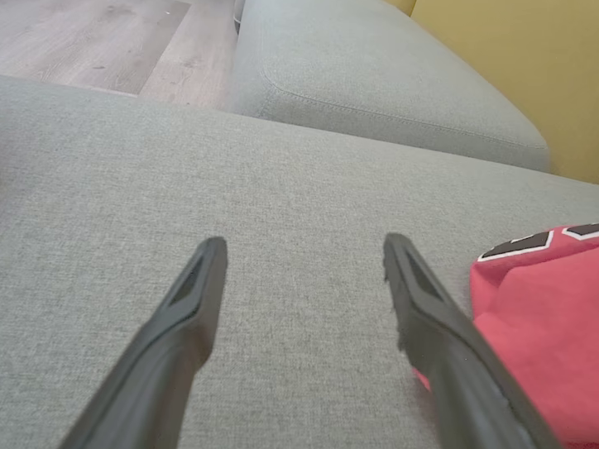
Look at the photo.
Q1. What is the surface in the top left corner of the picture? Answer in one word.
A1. Floor

Q2. How much deeper does the surface at (167, 1) sit in the image than the surface at (418, 234)?
A2. 175.5 cm

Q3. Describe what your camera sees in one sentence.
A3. Two dark gripper fingers are held over a grey fabric surface with a red cloth on the right, and more grey upholstery, a yellow surface and a wood-look floor are visible behind.

Q4. camera to the wood floor @ (21, 5) distance pls
A4. 151.9 cm

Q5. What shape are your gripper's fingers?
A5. They are long and narrow with rounded tips.

Q6. How much distance separates the camera from the surface at (69, 164)?
A6. 27.2 cm

